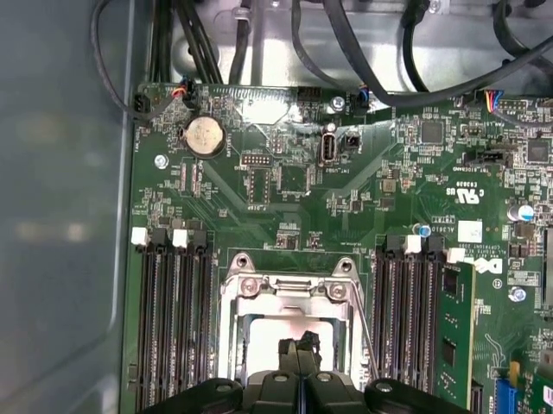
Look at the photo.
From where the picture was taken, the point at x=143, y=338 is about 18.5 cm away.
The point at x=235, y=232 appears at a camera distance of 18.8 cm.
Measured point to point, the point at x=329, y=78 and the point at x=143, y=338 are 17.7 cm apart.
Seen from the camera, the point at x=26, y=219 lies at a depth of 11.5 cm.
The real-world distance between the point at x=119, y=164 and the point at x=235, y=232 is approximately 7.1 cm.
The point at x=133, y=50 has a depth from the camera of 18.8 cm.
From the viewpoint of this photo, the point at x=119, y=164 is 18.1 cm away.
